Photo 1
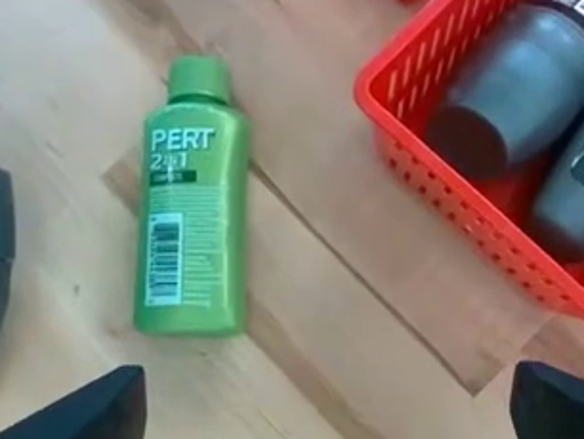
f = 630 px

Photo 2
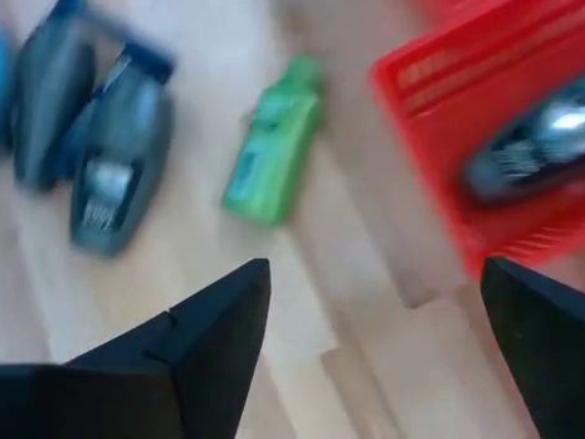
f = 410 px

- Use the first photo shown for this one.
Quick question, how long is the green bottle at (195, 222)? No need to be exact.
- 10 cm.
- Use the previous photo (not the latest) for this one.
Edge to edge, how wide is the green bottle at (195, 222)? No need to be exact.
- 3 cm.
